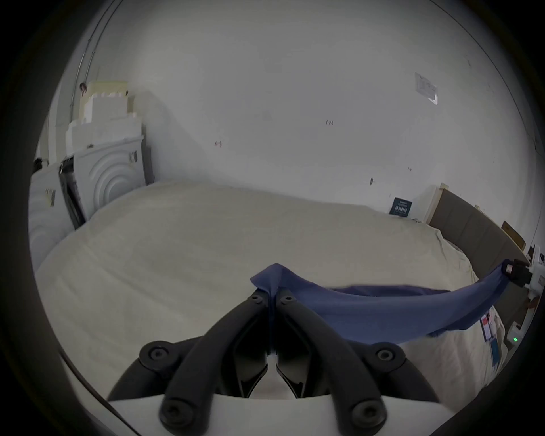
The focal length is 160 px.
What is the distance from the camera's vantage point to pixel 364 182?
87.8cm

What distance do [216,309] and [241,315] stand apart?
27.1 centimetres

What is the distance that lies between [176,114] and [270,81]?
65.5 centimetres

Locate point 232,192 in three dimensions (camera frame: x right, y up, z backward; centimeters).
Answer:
(-22.4, 14.4, -85.7)

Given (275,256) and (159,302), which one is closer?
(159,302)

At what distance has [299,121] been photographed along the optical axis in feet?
2.55

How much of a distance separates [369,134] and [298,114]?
0.43 metres

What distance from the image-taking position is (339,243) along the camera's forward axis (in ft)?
1.77

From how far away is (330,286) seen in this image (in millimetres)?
374

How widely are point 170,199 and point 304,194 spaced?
75.5cm

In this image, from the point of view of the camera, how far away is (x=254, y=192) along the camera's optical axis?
0.90 meters

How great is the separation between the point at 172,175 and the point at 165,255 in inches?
35.33

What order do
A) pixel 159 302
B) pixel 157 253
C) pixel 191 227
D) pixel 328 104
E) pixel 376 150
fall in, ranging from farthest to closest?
1. pixel 376 150
2. pixel 328 104
3. pixel 191 227
4. pixel 157 253
5. pixel 159 302

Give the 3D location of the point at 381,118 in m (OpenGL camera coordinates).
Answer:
(0.627, 0.584, -0.677)

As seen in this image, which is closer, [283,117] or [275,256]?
[275,256]

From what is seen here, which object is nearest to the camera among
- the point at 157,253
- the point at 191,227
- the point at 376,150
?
the point at 157,253

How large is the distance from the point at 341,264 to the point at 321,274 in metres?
0.09

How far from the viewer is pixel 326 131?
783 millimetres

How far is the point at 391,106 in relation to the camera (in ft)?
2.04

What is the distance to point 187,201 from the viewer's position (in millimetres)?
690

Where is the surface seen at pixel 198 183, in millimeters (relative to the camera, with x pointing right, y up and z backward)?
(-468, 223, -931)

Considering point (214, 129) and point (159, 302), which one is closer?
point (159, 302)

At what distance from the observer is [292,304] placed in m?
0.08
